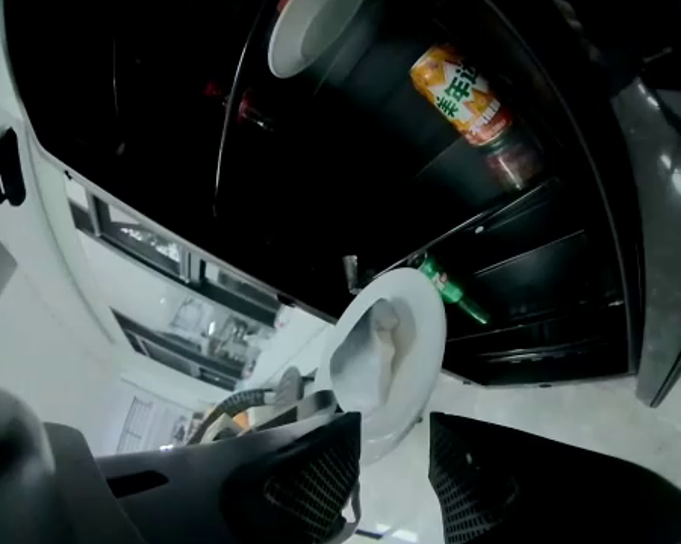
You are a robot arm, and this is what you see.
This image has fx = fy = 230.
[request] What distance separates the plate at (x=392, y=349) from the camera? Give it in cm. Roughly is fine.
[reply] 13 cm
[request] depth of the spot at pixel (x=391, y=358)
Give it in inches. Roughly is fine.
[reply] 5 in
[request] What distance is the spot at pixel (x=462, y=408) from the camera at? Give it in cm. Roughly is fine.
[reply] 49 cm
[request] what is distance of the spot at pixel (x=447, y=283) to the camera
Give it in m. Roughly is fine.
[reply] 0.36 m
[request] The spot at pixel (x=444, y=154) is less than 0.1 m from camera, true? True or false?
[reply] false
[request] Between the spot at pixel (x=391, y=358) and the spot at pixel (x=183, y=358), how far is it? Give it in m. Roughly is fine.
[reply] 3.34 m
